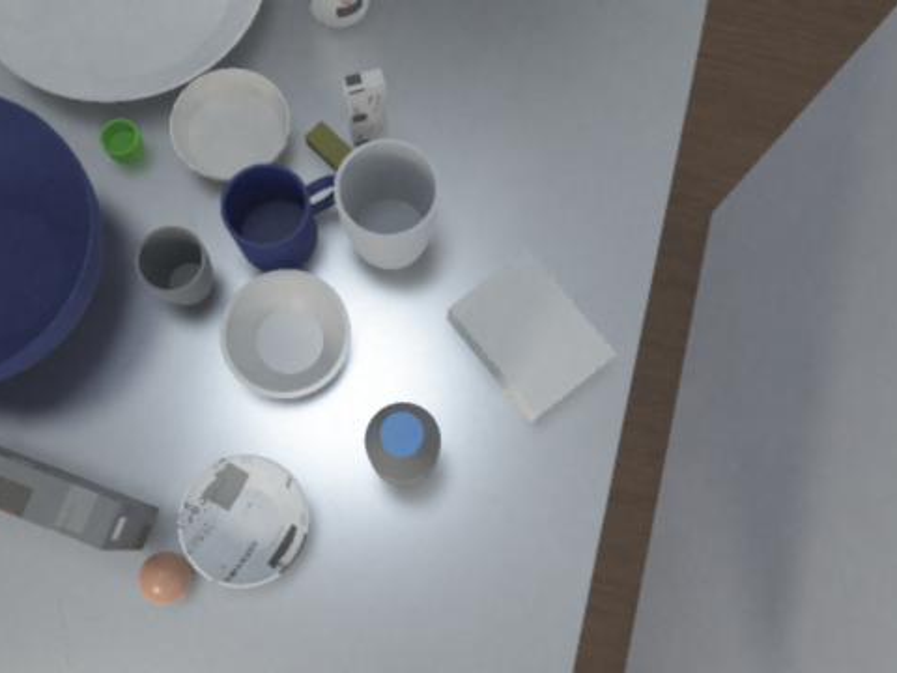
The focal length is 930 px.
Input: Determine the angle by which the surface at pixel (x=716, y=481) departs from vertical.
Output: 0°.
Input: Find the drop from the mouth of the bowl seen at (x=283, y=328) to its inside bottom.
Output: 0.029m.
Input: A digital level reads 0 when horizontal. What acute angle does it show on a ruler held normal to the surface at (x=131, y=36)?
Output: 90°.
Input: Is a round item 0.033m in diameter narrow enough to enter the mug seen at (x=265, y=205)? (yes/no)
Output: Yes.
